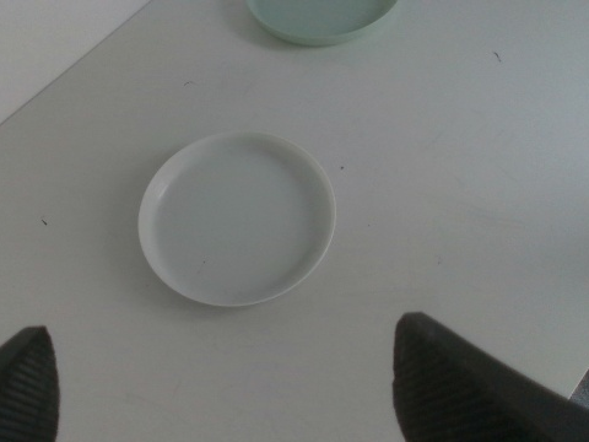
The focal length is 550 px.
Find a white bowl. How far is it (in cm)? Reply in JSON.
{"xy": [234, 219], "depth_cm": 55.0}
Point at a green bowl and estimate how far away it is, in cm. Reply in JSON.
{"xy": [323, 17], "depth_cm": 67.8}
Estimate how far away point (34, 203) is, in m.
0.601
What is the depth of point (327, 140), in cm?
58.5
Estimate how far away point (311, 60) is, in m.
0.645
